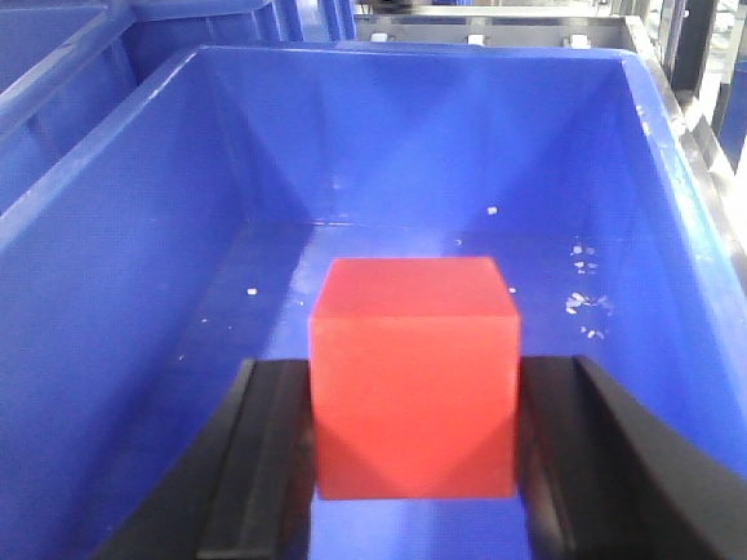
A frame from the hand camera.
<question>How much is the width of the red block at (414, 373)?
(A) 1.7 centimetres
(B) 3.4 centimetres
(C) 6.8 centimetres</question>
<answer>(B)</answer>
